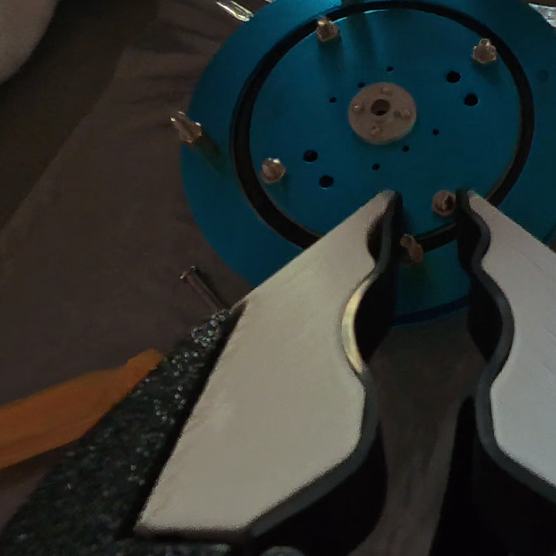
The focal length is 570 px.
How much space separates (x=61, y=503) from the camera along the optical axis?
0.250 feet

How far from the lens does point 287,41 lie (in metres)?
0.183

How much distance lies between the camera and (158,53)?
238 mm

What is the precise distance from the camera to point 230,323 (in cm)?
9.8

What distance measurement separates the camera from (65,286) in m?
0.212

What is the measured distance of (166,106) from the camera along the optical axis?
22.7cm
